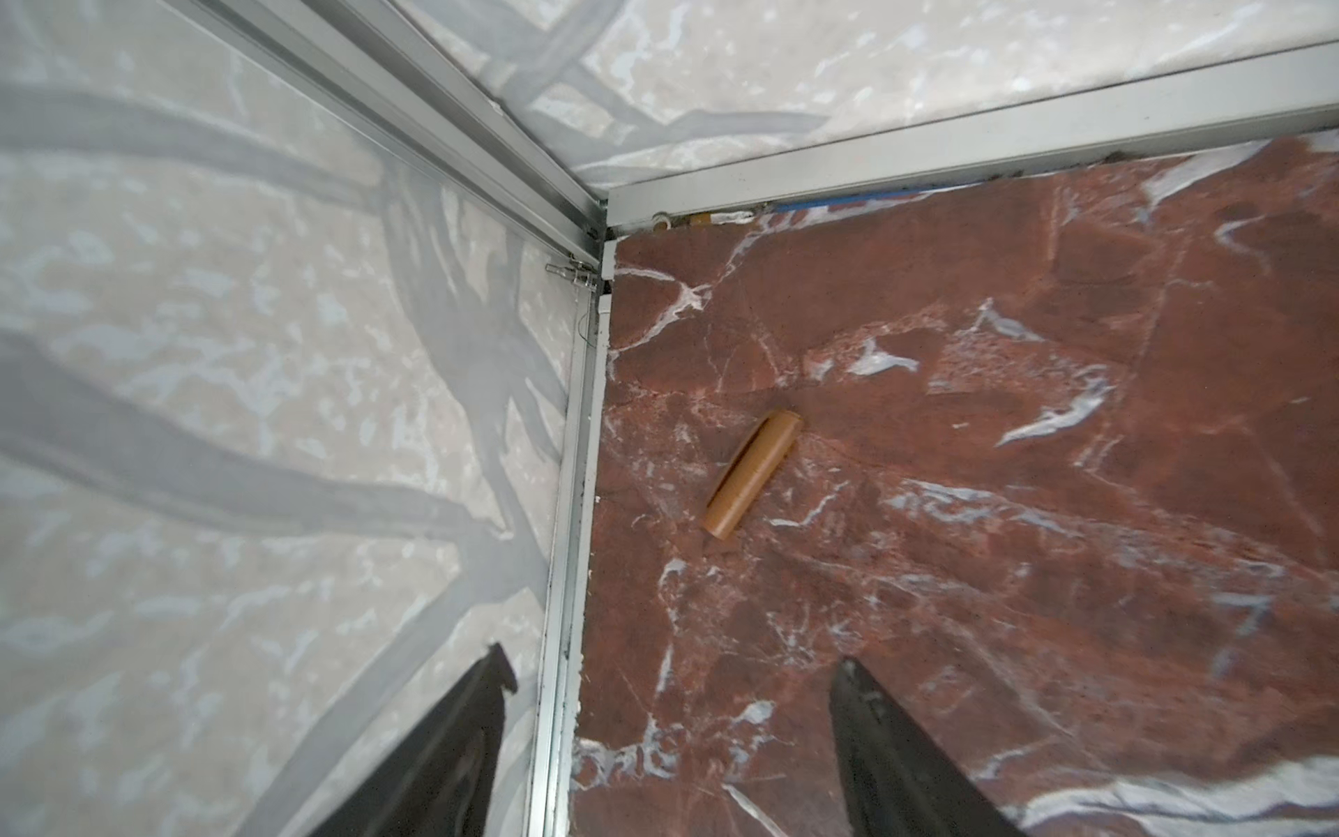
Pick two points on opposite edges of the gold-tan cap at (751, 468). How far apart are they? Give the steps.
True size ≈ 5.9 cm
Opposite edges: (707, 531), (791, 411)
Size in the image = √((791 - 707)² + (531 - 411)²) = 146 px
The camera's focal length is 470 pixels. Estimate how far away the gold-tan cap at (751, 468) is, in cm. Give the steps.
Depth = focal length × true size / size in the image = 470 × 5.9 / 146 = 19.0 cm
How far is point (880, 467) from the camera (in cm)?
18.4
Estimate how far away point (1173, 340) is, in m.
0.150
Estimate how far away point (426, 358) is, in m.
0.222
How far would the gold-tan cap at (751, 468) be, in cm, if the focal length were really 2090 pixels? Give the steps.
Depth = focal length × true size / size in the image = 2090 × 5.9 / 146 = 84.5 cm
